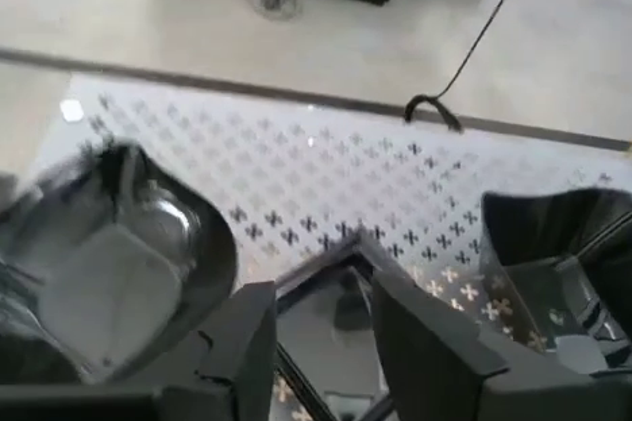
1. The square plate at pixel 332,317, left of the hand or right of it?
Aligning the TCP with the square plate at pixel 332,317 requires a shift to the right.
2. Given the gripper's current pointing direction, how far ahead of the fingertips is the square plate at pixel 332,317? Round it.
The gripper's remaining advance to be level with the square plate at pixel 332,317 is 5 cm.
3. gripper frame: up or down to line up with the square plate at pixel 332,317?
In the gripper's own frame, pointing straight at the square plate at pixel 332,317 requires the gripper to move down.
